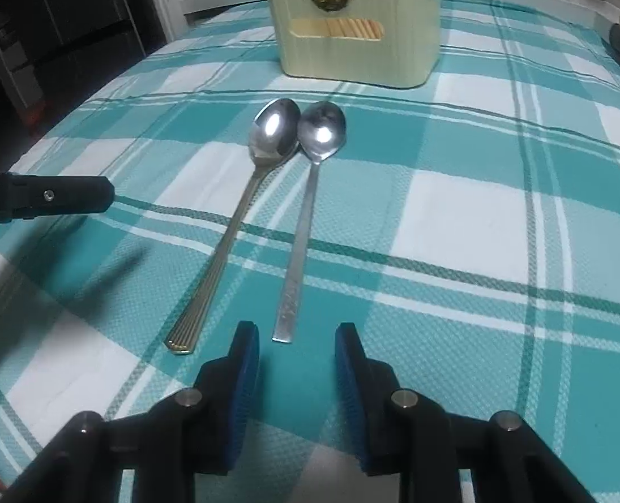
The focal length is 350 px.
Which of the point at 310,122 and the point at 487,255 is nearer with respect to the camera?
the point at 487,255

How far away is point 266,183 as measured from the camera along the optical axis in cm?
22.8

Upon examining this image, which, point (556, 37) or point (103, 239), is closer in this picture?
point (103, 239)

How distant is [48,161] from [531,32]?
73.5 cm

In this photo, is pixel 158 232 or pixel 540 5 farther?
pixel 540 5

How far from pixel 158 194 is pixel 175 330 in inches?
4.72

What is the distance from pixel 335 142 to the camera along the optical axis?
0.24 metres

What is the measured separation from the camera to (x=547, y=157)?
0.21m

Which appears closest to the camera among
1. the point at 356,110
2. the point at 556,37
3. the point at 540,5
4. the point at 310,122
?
the point at 310,122

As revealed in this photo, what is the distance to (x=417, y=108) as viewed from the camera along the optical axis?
26.6 centimetres

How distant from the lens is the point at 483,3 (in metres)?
0.50

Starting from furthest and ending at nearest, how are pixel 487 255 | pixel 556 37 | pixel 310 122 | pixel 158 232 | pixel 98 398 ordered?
pixel 556 37 > pixel 310 122 > pixel 158 232 > pixel 487 255 > pixel 98 398

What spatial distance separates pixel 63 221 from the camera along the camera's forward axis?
24.0cm

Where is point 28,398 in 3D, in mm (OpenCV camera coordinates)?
(-161, 88, 138)

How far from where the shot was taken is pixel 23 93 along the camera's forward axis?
172.2 centimetres

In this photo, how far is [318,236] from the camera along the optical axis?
192 millimetres

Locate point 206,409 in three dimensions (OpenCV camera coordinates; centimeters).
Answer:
(-2.4, 3.8, 7.4)

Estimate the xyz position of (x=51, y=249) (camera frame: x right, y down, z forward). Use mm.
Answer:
(-204, 0, 220)

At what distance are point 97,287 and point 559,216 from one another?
0.29m

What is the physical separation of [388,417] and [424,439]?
12mm

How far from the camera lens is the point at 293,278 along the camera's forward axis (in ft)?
0.58

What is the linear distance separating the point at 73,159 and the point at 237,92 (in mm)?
199

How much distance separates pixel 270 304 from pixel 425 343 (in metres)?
0.08
